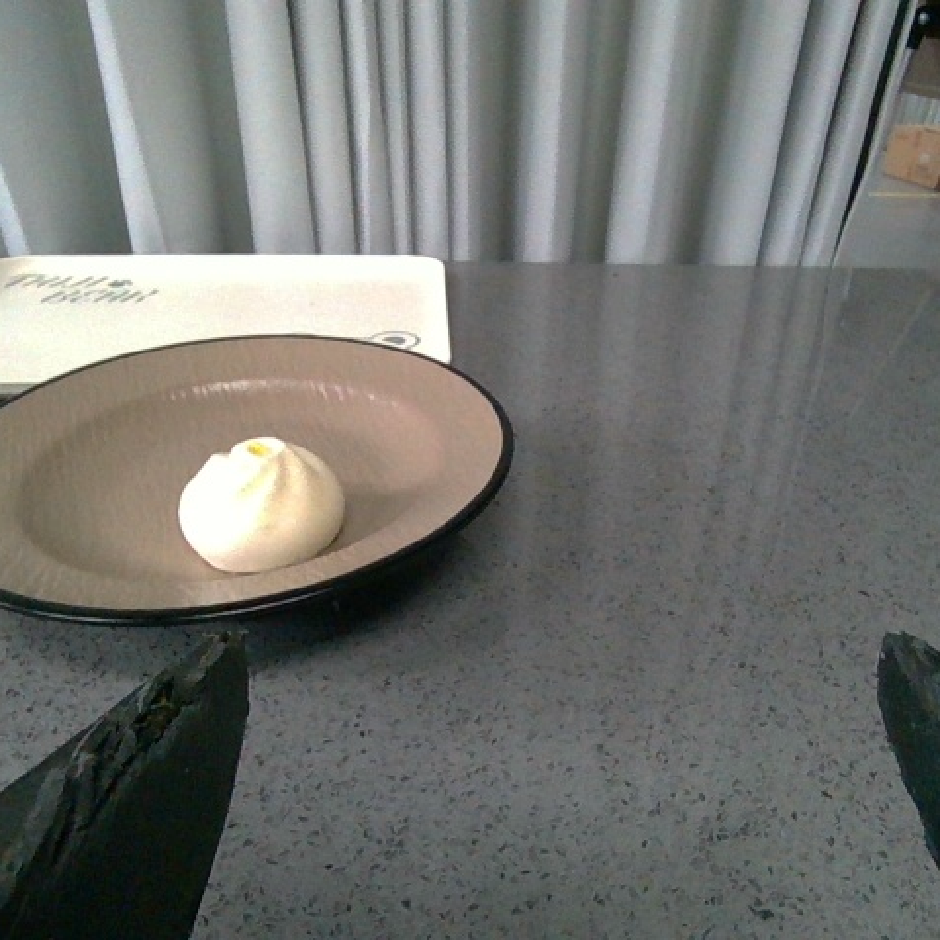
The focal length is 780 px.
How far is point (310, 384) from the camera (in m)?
0.38
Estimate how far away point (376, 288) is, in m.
0.62
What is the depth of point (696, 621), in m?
0.29
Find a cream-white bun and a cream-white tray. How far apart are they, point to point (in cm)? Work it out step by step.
Cream-white bun: pixel (261, 506), depth: about 25.8 cm
Cream-white tray: pixel (149, 302), depth: about 59.0 cm
Difference across the image: about 22.9 cm
Depth difference = 59.0 - 25.8 = 33.2 cm
Distance = sqrt(difference across the image^2 + depth difference^2) = sqrt(22.9^2 + 33.2^2) = 40.3 cm
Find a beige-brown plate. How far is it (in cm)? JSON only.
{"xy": [71, 480], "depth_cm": 31.3}
